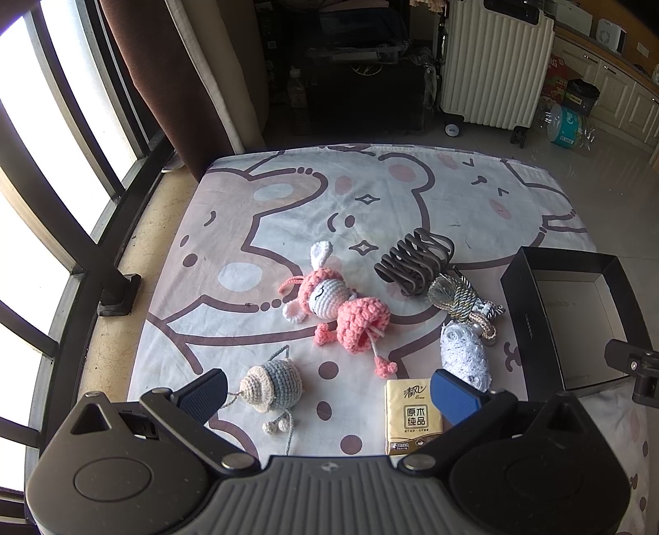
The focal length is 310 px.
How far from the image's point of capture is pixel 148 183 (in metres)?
0.504

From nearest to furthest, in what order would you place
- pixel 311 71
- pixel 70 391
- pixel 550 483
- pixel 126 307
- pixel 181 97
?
pixel 550 483
pixel 70 391
pixel 181 97
pixel 126 307
pixel 311 71

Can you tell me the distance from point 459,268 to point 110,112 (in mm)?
659

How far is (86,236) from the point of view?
34.9 cm

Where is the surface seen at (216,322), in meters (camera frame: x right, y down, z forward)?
(-0.139, 0.026, 0.363)

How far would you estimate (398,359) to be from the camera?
32.0 cm

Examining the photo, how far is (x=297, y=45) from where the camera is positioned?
705 millimetres

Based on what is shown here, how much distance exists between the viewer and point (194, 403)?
0.100 meters

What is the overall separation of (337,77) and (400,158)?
16.15 inches

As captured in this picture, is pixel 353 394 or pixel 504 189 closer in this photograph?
pixel 353 394

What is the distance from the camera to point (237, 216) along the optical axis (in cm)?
45.5

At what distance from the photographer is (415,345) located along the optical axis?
0.327 m

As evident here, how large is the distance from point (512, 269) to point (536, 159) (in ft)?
2.690

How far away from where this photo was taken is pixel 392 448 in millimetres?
251

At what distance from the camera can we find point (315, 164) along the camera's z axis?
49.5 cm

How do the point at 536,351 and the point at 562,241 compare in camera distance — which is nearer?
the point at 536,351

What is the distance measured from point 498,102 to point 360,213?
76.8 cm

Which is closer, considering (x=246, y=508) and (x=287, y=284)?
(x=246, y=508)

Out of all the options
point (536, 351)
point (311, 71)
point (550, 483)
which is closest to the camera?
point (550, 483)

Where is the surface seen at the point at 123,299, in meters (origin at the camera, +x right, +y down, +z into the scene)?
(-0.352, -0.003, 0.444)

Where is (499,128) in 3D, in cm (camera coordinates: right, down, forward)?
(63.4, -64.3, 88.0)

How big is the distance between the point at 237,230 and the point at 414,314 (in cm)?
28.1

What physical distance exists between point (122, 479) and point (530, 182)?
2.168ft
